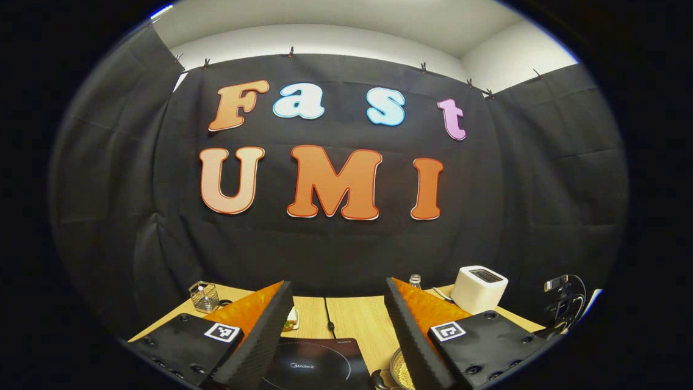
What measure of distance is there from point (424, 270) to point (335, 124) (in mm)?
821

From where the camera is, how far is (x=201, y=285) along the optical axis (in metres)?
0.459

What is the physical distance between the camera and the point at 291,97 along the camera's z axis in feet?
2.414

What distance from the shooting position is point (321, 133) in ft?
2.378

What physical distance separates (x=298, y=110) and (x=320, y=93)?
0.463ft

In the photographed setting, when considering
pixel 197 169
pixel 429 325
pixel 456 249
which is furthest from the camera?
pixel 456 249

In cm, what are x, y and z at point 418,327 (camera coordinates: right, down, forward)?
(3.9, 7.8, 7.4)

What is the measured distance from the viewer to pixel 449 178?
0.751m

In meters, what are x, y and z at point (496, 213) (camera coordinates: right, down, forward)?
(0.760, 0.103, 0.768)

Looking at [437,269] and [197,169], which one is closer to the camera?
[197,169]

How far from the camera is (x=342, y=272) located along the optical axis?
741 millimetres

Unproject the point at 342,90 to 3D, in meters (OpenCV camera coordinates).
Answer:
(-0.010, -0.540, 0.768)

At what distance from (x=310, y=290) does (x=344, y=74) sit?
1149 millimetres

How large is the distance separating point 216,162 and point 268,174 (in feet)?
0.839

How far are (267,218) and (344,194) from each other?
0.316 metres

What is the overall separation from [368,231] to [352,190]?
19.0 cm

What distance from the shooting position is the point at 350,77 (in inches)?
31.17

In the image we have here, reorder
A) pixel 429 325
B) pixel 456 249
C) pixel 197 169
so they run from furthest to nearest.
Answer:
pixel 456 249, pixel 197 169, pixel 429 325

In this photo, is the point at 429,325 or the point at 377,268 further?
the point at 377,268

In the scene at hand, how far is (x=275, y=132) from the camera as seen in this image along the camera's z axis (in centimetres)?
70.7

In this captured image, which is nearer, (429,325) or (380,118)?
(429,325)

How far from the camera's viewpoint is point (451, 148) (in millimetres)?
770

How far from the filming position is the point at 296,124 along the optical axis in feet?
2.352
